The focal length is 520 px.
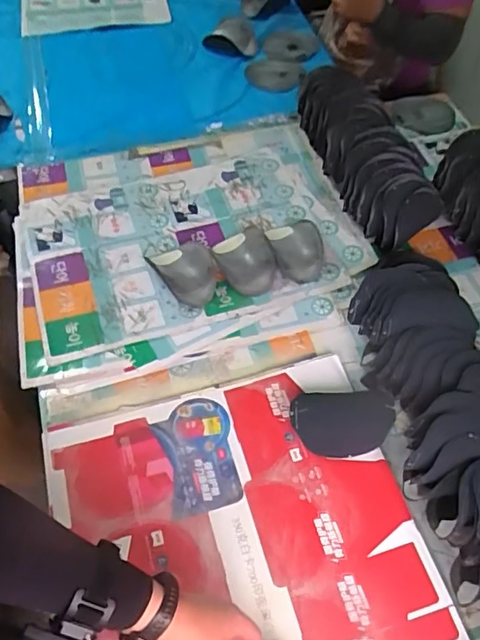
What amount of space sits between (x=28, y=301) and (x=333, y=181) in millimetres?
664

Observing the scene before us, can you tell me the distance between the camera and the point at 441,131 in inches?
50.02

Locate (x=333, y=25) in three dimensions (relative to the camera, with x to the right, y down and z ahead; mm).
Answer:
(286, -889, 1692)

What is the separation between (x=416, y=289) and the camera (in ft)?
2.712

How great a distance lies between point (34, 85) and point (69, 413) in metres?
0.950

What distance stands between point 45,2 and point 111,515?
62.71 inches

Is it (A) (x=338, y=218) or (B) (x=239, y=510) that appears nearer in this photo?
(B) (x=239, y=510)

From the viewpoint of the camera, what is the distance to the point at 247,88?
137.7 centimetres

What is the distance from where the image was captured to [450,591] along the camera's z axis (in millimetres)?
631

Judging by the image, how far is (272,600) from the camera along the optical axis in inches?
24.88

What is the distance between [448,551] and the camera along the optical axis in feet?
2.174

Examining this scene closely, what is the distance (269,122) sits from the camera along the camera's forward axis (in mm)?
1272

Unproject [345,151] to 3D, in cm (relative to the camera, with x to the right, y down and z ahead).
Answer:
(20.3, -32.0, 103.8)

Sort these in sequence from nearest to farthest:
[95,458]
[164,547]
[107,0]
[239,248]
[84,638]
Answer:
1. [84,638]
2. [164,547]
3. [95,458]
4. [239,248]
5. [107,0]

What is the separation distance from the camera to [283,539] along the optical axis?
26.85 inches

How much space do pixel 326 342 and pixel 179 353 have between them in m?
0.252

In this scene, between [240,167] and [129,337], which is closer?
[129,337]

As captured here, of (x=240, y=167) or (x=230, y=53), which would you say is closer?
(x=240, y=167)

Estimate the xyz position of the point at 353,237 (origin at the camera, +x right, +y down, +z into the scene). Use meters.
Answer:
(0.225, -0.160, 1.050)

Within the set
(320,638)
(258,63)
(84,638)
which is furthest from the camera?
(258,63)

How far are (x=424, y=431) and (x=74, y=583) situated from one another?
1.545ft

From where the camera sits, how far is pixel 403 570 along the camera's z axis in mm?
645

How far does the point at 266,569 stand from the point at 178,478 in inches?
6.96
